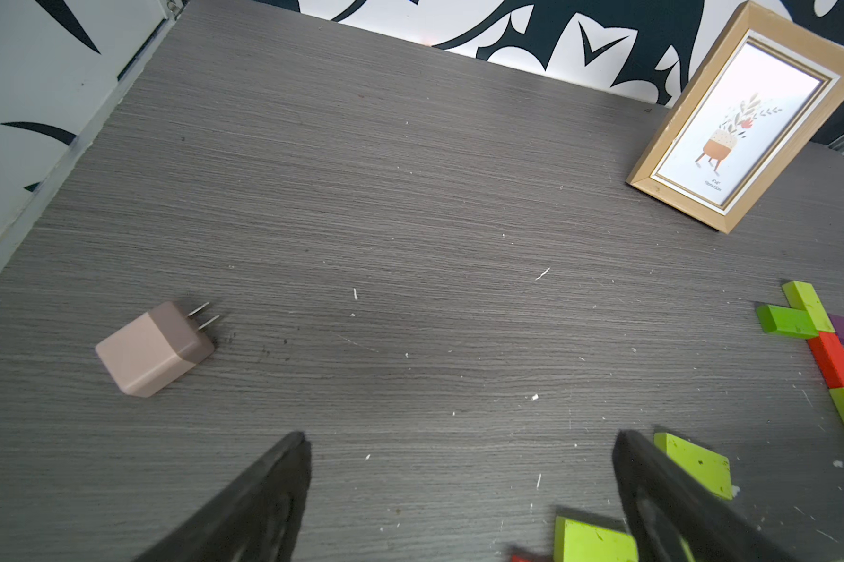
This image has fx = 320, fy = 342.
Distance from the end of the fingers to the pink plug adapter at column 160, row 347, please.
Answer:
Distance is 221mm.
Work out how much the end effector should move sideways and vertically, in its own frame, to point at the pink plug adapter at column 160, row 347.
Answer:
It's 192mm left and 45mm down in the gripper's frame.
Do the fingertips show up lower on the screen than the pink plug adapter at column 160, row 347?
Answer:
Yes.
